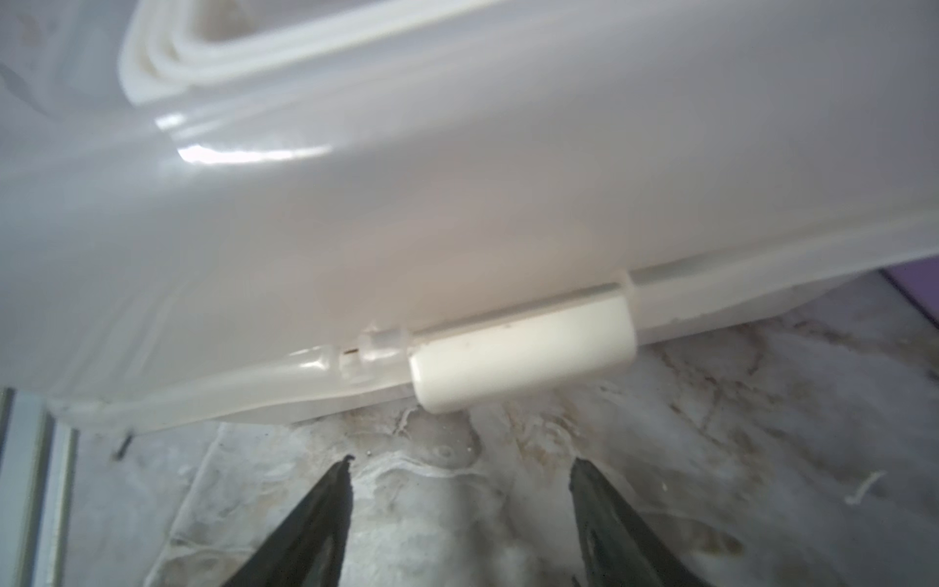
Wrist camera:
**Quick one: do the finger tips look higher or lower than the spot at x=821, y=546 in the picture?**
higher

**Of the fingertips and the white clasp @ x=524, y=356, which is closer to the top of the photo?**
the white clasp @ x=524, y=356

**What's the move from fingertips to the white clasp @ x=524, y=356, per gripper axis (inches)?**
0.5 inches right, then 1.8 inches up, then 0.3 inches back

